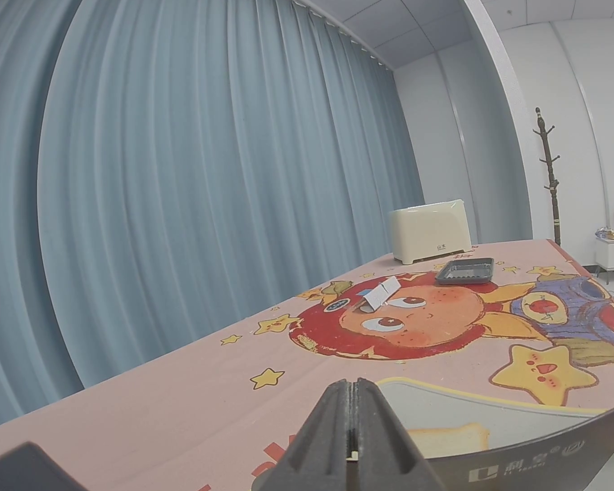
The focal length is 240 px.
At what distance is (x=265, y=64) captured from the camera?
1.231m

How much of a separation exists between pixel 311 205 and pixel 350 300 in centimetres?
97.9

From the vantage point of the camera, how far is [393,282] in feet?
1.353

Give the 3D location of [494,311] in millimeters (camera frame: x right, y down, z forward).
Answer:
(233, 81, 230)

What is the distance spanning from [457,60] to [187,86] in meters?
2.876

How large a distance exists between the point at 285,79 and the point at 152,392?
5.379 ft

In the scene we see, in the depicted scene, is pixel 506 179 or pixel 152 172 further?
pixel 506 179

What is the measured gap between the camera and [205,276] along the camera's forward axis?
92.3 centimetres

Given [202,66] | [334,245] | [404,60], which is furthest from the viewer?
[404,60]

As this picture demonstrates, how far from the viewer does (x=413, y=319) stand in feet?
0.931

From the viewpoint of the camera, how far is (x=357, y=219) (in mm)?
1650

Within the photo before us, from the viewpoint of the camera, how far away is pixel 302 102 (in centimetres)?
140.8

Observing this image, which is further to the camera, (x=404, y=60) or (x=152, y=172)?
(x=404, y=60)

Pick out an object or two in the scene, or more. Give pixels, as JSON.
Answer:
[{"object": "knife", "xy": [534, 465]}]

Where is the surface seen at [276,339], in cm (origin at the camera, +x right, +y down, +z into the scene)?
(-4.7, 13.6, 33.0)

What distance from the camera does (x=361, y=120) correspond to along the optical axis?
1887 mm

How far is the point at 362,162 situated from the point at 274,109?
0.840 m

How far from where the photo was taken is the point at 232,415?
176mm
